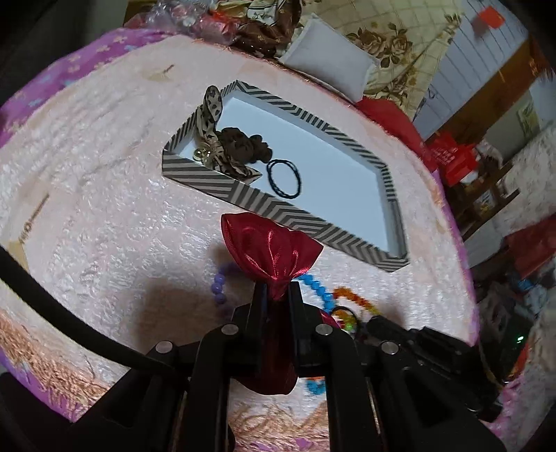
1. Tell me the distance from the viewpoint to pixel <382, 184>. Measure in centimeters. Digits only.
36.9
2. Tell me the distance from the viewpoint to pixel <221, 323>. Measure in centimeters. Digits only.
16.0
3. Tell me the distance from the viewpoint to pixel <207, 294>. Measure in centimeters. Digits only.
16.6
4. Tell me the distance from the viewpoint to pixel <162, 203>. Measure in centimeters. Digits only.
18.3
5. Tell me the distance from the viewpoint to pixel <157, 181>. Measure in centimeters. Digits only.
19.0
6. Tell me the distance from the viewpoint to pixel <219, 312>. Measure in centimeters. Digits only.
16.3
